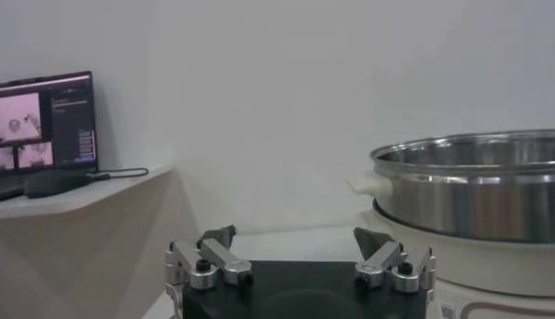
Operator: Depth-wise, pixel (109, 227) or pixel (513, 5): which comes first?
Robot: pixel (513, 5)
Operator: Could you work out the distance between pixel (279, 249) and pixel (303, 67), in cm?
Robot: 42.6
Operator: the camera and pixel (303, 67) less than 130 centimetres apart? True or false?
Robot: true
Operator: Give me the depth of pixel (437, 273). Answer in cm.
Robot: 33.9
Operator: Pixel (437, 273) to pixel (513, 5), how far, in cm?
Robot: 63.0
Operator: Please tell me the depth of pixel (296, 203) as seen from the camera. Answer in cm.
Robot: 77.2
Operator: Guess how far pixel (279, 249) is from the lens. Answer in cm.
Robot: 68.2
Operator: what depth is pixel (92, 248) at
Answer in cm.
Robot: 87.7
